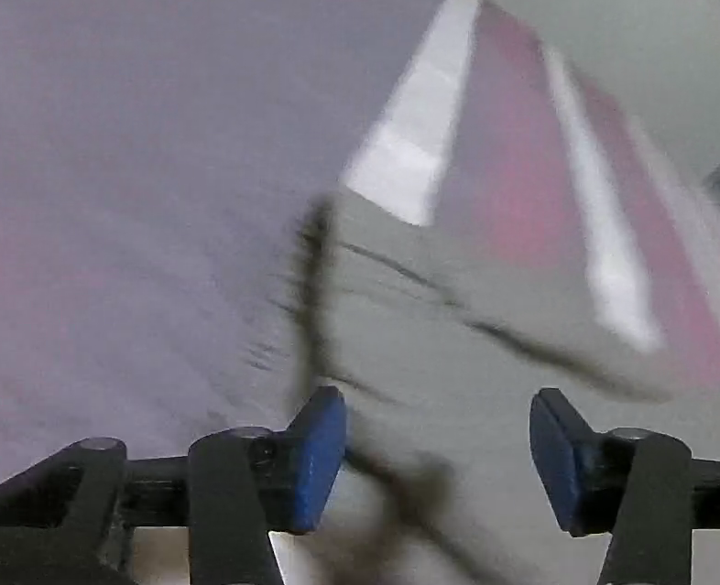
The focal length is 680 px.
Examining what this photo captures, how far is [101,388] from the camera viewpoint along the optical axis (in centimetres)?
21.1

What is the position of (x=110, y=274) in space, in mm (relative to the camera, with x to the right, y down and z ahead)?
(-93, -6, 244)

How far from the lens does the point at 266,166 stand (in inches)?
13.95

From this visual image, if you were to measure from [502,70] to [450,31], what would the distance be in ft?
0.273

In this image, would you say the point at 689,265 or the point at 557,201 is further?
the point at 689,265

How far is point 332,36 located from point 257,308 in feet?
1.135

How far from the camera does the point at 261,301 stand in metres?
0.284

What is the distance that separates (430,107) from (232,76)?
22.3 centimetres

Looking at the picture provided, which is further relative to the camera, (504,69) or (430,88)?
(504,69)

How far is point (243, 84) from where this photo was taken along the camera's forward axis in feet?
1.302

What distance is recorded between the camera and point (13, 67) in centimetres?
27.4

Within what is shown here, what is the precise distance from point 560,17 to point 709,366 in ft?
4.780

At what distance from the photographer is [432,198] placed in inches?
17.35

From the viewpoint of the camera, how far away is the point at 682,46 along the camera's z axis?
173.0 cm

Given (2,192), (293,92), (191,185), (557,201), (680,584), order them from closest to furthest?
1. (680,584)
2. (2,192)
3. (191,185)
4. (293,92)
5. (557,201)

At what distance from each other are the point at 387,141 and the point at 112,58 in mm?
203

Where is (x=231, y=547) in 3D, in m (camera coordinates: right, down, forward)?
(-0.016, 0.030, 0.077)

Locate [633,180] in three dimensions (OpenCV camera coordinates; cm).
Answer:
(36.4, -14.8, 85.7)

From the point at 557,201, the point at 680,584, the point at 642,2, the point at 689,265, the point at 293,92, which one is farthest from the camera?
the point at 642,2

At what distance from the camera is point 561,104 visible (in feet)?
2.943

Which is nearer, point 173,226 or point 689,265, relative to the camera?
point 173,226

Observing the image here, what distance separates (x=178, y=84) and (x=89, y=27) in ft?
0.200

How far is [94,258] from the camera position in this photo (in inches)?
9.61
